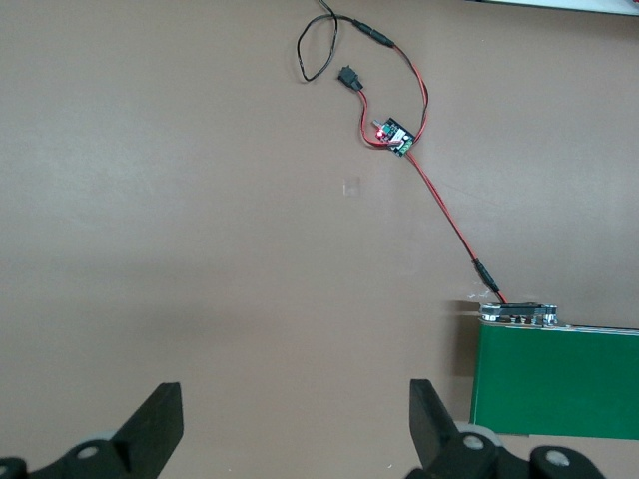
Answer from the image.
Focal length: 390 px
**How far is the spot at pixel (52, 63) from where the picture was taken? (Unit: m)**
0.549 m

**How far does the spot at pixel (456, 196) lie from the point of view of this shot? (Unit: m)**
0.578 m

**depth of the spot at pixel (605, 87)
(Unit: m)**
0.574 m

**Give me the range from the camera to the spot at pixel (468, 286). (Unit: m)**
0.587 m

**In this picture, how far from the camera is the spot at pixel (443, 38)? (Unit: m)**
0.563 m

